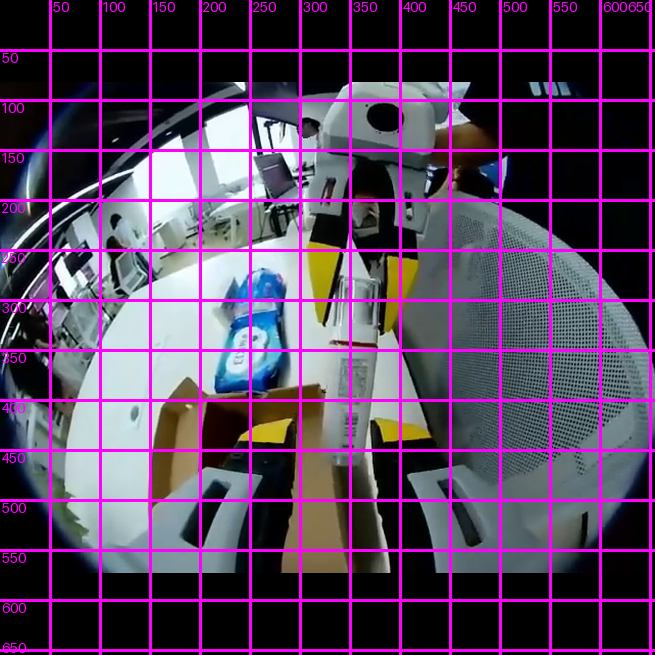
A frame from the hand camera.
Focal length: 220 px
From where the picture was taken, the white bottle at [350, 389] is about 11.9 cm away.
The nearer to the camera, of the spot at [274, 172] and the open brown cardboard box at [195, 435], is the open brown cardboard box at [195, 435].
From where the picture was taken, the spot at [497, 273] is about 19.2 cm away.
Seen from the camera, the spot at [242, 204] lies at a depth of 178.6 cm.
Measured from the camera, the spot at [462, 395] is 24.1 cm away.
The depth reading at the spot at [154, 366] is 40.3 cm.
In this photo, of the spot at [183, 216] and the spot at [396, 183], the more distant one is the spot at [183, 216].
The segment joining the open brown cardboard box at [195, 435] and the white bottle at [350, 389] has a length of 23.0 cm.
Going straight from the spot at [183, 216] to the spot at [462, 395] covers 567.2 cm.
